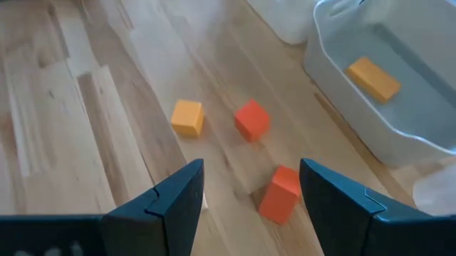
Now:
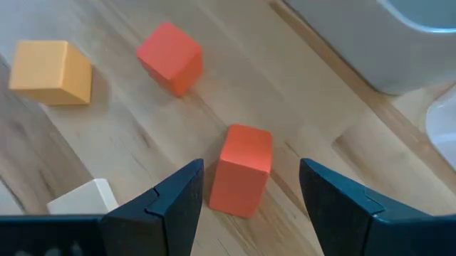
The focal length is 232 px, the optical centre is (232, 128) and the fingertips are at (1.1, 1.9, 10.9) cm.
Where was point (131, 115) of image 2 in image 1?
[221, 148]
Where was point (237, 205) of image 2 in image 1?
[276, 215]
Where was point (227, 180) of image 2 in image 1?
[273, 196]
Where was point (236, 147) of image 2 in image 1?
[280, 178]
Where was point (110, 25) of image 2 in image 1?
[218, 95]
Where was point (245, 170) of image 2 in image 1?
[284, 191]
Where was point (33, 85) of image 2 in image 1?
[181, 123]
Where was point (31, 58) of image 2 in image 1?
[182, 109]
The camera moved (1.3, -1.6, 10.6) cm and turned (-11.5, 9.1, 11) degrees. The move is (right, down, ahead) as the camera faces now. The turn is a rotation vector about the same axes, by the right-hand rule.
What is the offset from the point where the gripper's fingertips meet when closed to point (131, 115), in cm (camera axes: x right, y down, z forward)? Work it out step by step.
Match in image 1: (221, 148)
Lens distortion: small
With the camera's turn undone = (221, 148) rotated by (11.5, -9.1, -11) degrees = (183, 107)
Parallax in x = 183 − 131 = 52 px
Pixels from centre = 183 − 232 = -49 px
Depth = (focal length × move right − pixels from centre × move ahead) / parallax = (232 × 1.3 − (-49) × 10.6) / 52 = (301.6 − (-519.4)) / 52 = 821 / 52 = 15.8 cm
Right of the camera = (x − centre x) × depth / focal length = (131 − 232) × 15.8 / 232 = -6.9 cm
Down from the camera = (y − centre y) × depth / focal length = (115 − 128) × 15.8 / 232 = -0.9 cm
From the fingertips = (right, down, depth) − fingertips = (-6.9, -0.9, 15.8) − (1.1, 1.9, 10.9) = (-8.0, -2.8, 4.9) cm
Would closing now pinch that exact spot? no
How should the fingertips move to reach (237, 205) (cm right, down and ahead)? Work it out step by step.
Match in image 1: (276, 215)
Lens distortion: small
With the camera's turn undone = (276, 215) rotated by (11.5, -9.1, -11) degrees = (248, 158)
Parallax in y = 158 − 205 = -47 px
Pixels from centre = 158 − 128 = 30 px
Depth = (focal length × move down − pixels from centre × move ahead) / parallax = (232 × (-1.6) − 30 × 10.6) / (-47) = (-371.2 − 318) / (-47) = -689.2 / (-47) = 14.7 cm
Right of the camera = (x − centre x) × depth / focal length = (237 − 232) × 14.7 / 232 = 0.3 cm
Down from the camera = (y − centre y) × depth / focal length = (205 − 128) × 14.7 / 232 = 4.9 cm
From the fingertips = (right, down, depth) − fingertips = (0.3, 4.9, 14.7) − (1.1, 1.9, 10.9) = (-0.8, 3.0, 3.8) cm
Would closing now pinch that exact spot? no
